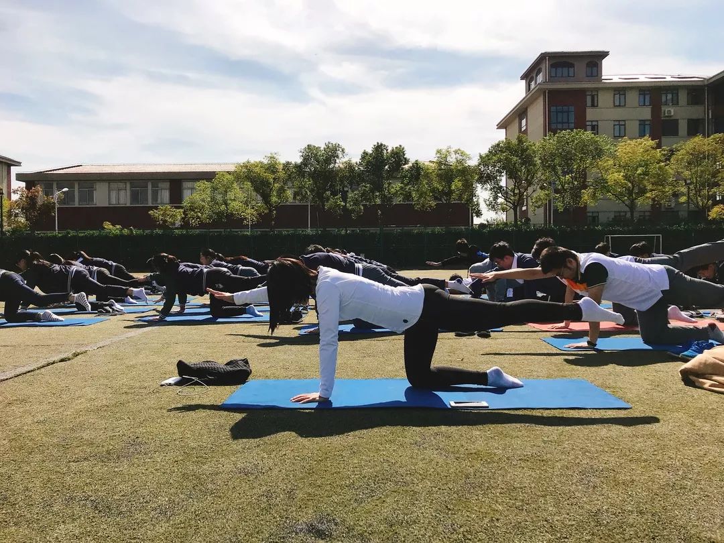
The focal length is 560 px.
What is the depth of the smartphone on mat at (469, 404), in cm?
434.4
